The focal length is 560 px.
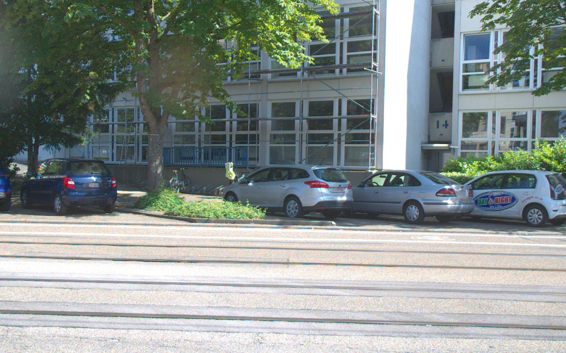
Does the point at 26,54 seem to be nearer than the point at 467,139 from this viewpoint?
Yes

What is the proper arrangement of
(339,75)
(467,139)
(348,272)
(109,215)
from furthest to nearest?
(467,139) > (339,75) > (109,215) > (348,272)

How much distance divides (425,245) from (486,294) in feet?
13.8

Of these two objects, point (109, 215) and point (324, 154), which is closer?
point (109, 215)

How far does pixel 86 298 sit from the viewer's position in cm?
600

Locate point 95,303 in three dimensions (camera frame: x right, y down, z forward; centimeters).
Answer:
(-197, 127, 584)

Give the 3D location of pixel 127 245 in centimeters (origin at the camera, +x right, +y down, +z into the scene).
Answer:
(-280, 119, 1007)

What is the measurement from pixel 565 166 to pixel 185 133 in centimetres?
1699

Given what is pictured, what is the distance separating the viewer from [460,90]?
28.7 metres

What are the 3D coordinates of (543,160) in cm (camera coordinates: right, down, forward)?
(1001, -59, 2184)

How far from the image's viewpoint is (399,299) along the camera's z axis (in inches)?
248

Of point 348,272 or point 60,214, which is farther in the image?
point 60,214

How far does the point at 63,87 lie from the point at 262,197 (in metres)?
7.86

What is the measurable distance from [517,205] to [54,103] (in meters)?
15.7

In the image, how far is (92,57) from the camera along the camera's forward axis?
19544 millimetres

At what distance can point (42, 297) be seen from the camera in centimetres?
599

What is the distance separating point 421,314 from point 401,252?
4106 millimetres

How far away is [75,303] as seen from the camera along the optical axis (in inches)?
229

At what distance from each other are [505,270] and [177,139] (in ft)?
73.0

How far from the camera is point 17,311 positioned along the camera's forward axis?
5442mm

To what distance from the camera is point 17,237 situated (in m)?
11.1

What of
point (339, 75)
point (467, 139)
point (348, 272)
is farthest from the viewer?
point (467, 139)

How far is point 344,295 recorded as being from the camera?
6.45m
